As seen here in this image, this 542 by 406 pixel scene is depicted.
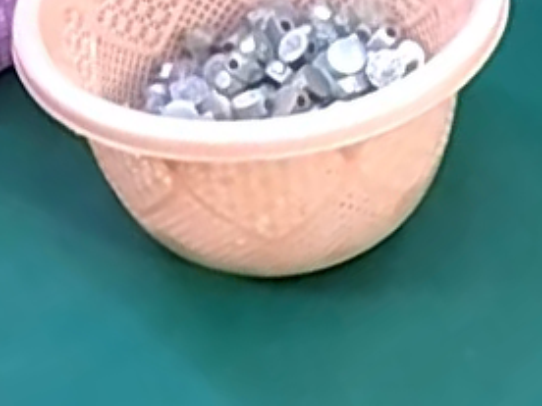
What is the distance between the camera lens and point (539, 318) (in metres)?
0.373

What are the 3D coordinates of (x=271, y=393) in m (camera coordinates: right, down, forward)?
(0.000, 0.060, 0.367)

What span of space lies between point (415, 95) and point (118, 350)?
5.42 inches

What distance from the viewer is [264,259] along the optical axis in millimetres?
368

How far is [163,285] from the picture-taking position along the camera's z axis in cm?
39.7

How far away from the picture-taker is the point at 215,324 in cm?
38.5

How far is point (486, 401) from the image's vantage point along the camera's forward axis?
0.355 m

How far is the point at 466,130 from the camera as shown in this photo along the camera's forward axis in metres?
0.423

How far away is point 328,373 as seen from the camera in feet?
1.208

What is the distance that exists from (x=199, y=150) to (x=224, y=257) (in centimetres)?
7.2

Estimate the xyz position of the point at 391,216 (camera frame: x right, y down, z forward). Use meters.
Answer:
(0.039, 0.004, 0.369)

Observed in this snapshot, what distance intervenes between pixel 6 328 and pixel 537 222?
0.607 feet

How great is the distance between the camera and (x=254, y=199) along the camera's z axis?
337 millimetres

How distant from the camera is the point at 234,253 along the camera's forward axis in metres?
0.366

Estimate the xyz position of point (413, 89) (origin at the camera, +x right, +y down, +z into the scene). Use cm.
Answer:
(3.9, -3.1, 31.4)
